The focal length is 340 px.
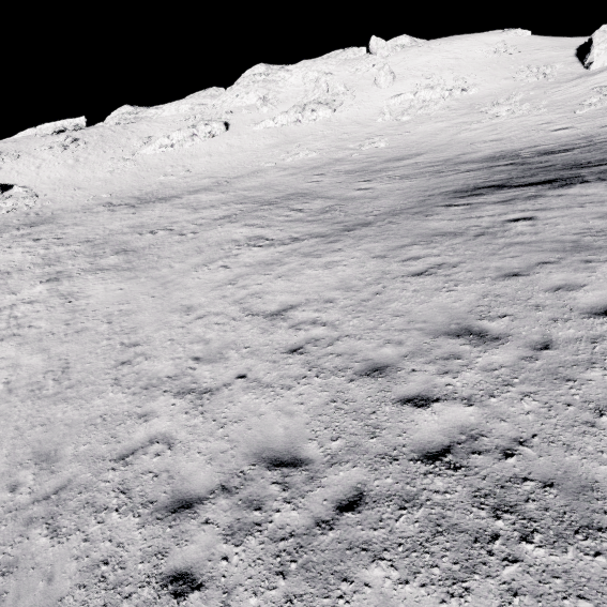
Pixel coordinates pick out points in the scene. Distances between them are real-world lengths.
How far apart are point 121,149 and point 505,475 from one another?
2208 inches

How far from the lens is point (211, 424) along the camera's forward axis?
22.7 ft

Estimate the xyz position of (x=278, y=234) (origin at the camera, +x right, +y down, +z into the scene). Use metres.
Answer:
(-1.25, -3.41, 16.95)

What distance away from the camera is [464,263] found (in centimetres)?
940

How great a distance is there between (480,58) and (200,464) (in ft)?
203

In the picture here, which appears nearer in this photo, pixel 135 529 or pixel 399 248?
pixel 135 529

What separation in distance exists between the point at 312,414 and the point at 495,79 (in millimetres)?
52307

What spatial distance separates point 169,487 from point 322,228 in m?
12.7

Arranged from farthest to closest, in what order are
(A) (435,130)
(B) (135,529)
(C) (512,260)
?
(A) (435,130) → (C) (512,260) → (B) (135,529)

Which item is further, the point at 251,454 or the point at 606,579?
the point at 251,454

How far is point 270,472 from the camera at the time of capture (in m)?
5.44

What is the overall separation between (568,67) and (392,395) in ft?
171

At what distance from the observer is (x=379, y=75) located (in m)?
48.0

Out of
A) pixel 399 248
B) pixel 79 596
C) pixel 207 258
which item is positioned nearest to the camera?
pixel 79 596

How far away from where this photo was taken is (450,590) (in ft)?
11.4

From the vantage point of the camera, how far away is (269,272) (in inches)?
516

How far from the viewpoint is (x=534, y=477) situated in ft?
13.8

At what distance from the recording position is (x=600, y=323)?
239 inches

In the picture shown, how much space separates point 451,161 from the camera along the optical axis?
25596 millimetres

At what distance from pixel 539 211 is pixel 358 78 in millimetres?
52309

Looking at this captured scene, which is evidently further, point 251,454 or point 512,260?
point 512,260

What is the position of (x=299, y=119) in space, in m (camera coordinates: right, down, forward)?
(-0.67, -25.49, 47.02)

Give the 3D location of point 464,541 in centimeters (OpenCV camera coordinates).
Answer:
(173, 257, 381)
